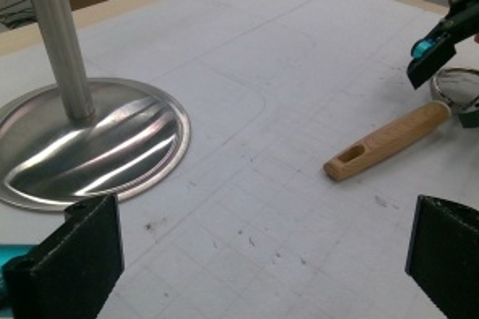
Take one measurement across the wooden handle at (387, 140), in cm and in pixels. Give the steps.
Physical size ≈ 1.9 cm
Edge pixels: (381, 129), (395, 153)
Apparent size = √((395 - 381)² + (153 - 129)²) = 28 px
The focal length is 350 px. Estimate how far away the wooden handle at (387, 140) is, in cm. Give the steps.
Distance = focal length × physical size / apparent size = 350 × 1.9 / 28 = 23.8 cm
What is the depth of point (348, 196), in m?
0.226
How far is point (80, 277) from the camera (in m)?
0.076
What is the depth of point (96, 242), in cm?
8.4
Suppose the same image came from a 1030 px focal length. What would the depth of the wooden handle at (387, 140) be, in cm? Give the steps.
Distance = focal length × physical size / apparent size = 1030 × 1.9 / 28 = 69.9 cm
